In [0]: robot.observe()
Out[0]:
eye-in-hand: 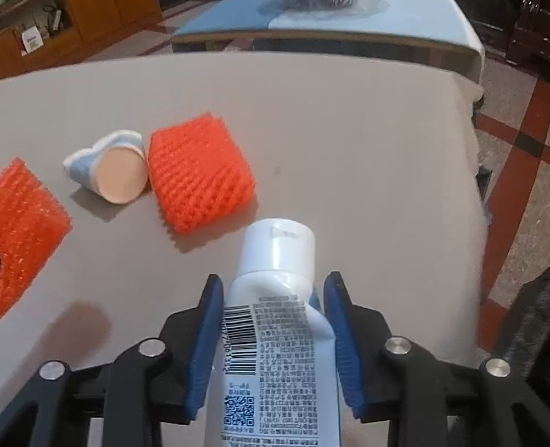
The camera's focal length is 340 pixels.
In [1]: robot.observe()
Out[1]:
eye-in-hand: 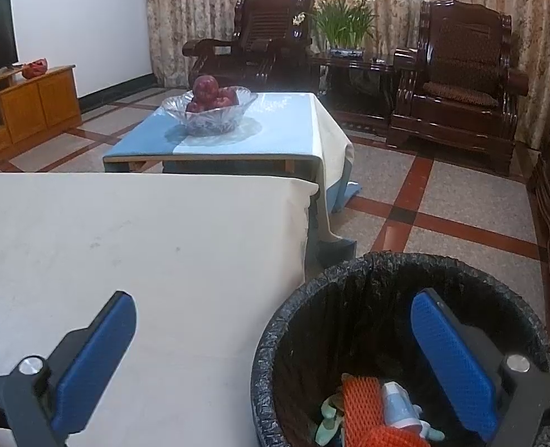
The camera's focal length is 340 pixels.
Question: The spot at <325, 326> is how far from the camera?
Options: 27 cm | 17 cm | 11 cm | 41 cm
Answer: 41 cm

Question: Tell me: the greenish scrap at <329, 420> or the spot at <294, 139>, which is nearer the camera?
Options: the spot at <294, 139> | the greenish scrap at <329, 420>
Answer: the greenish scrap at <329, 420>

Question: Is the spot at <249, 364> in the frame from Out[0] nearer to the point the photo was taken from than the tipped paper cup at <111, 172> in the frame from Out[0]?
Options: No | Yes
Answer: Yes

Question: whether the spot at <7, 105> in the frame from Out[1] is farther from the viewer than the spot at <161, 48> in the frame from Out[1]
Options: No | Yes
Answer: No

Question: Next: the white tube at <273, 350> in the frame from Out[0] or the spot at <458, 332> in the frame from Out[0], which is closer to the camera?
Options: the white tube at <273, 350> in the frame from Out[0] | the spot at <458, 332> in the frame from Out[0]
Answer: the white tube at <273, 350> in the frame from Out[0]

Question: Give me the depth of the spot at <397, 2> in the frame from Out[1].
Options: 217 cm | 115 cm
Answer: 217 cm

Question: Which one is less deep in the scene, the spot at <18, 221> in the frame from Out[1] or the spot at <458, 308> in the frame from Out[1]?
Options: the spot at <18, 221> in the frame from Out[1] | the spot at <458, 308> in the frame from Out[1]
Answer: the spot at <458, 308> in the frame from Out[1]

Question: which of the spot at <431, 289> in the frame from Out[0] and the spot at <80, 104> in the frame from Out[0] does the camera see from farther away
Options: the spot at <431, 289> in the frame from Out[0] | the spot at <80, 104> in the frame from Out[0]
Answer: the spot at <80, 104> in the frame from Out[0]

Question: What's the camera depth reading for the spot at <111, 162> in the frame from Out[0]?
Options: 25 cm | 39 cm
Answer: 25 cm

